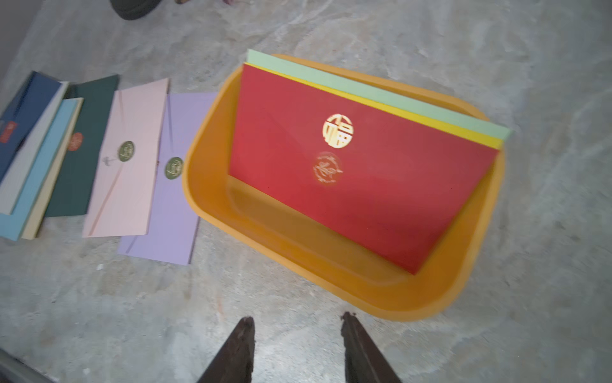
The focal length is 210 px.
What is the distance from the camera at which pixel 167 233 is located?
26.9 centimetres

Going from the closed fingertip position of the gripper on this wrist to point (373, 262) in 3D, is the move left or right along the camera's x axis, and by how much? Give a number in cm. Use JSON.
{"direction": "right", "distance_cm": 7.4}

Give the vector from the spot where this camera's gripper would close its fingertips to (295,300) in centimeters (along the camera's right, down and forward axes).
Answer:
(-0.3, 4.3, 12.5)

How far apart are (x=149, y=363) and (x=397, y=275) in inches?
11.06

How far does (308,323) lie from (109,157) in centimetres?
35.7

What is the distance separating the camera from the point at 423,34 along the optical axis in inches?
10.10

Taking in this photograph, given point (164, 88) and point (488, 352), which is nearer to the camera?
point (488, 352)

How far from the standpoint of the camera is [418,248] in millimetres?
184

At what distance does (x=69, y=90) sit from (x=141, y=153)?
22.3cm

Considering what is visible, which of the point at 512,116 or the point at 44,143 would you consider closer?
the point at 512,116

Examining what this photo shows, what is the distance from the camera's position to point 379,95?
0.165 meters

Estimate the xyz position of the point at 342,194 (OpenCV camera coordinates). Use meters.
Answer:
(0.042, -0.007, 0.199)

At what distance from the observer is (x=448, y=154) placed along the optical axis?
155mm

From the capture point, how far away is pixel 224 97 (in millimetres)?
218

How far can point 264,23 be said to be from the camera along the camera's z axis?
0.315m

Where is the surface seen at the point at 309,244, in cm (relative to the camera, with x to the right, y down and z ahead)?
(1.3, 4.1, 22.8)

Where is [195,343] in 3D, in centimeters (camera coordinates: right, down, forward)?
(-11.0, 14.2, 23.1)

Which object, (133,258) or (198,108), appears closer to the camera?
(133,258)

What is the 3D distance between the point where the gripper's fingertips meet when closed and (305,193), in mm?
135

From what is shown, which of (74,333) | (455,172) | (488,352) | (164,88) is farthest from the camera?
(164,88)

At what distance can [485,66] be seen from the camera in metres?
0.232

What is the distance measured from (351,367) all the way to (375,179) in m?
0.135

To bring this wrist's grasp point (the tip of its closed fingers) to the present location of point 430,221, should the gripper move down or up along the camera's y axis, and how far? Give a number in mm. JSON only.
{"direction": "up", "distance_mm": 37}

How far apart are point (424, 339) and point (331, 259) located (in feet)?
0.334

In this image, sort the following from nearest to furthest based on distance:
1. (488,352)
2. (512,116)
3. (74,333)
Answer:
(488,352), (512,116), (74,333)

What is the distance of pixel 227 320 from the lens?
230 millimetres

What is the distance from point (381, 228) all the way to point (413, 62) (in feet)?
0.640
